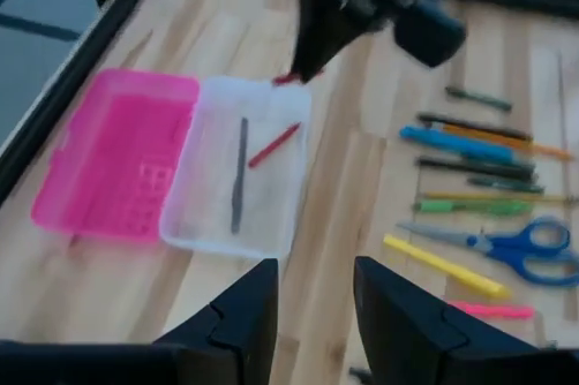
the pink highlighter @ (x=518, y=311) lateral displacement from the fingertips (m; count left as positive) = -0.22
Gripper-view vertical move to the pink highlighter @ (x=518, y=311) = down
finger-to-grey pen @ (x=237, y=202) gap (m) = 0.32
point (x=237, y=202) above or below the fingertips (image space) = above
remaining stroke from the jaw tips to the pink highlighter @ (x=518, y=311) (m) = 0.22
